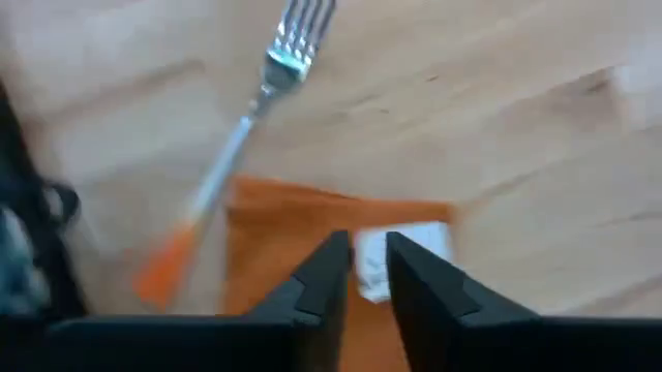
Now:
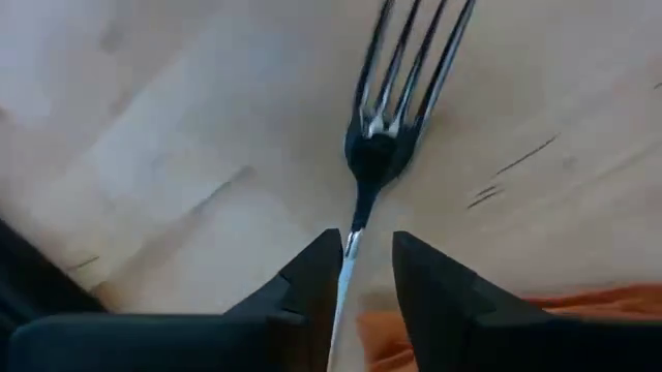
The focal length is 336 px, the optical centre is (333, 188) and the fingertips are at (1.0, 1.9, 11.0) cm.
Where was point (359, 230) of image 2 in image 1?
[255, 119]
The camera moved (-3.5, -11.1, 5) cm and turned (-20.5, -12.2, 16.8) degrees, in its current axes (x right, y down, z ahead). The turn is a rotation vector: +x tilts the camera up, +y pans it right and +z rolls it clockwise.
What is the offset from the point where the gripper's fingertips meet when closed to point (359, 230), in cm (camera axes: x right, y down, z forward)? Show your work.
Match in image 1: (255, 119)
Lens distortion: small
Without the rotation = (255, 119) rotated by (20.5, 12.2, -16.8) degrees = (285, 3)
Disparity in y = 3 - 230 = -227 px
Pixels from centre = 3 - 188 = -185 px
Depth = (focal length × move down - pixels from centre × move ahead) / disparity = (336 × (-11.1) - (-185) × 5) / (-227) = (-3729.6 - (-925)) / (-227) = -2804.6 / (-227) = 12.4 cm
Right of the camera = (x - centre x) × depth / focal length = (359 - 333) × 12.4 / 336 = 1.0 cm
Down from the camera = (y - centre y) × depth / focal length = (230 - 188) × 12.4 / 336 = 1.6 cm
From the fingertips = (right, down, depth) - fingertips = (1.0, 1.6, 12.4) - (1.0, 1.9, 11.0) = (0.0, -0.3, 1.4) cm
Between the fingers? maybe
